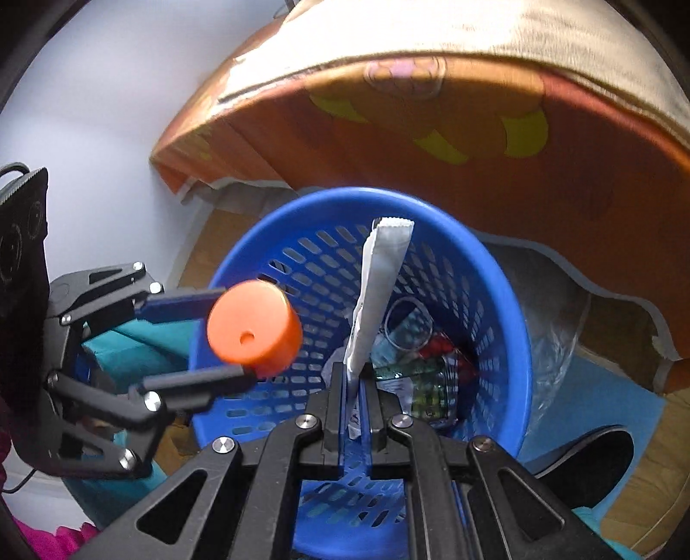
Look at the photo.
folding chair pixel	can't see any folding chair
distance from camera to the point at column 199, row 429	183 millimetres
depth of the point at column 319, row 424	78 millimetres
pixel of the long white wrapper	column 380, row 276
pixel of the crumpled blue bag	not in view
